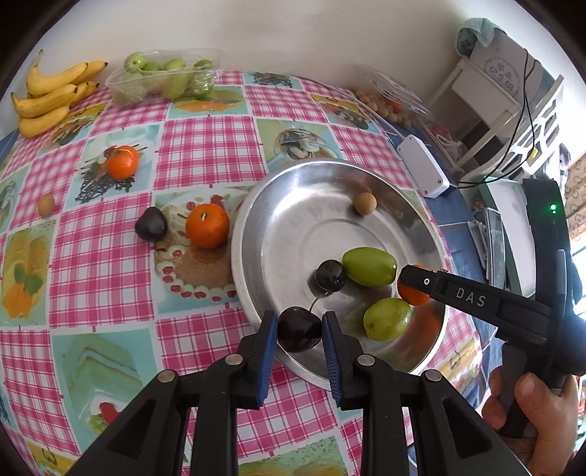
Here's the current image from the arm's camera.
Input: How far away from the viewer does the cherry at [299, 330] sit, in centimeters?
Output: 11.6 cm
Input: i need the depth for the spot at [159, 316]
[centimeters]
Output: 14.8 cm
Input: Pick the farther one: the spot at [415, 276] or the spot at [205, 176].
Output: The spot at [205, 176]
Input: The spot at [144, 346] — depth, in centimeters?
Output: 13.4 cm
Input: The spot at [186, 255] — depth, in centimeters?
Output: 17.4 cm
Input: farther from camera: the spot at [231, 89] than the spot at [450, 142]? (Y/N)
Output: N
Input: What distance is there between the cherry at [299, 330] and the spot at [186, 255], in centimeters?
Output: 11.7 cm
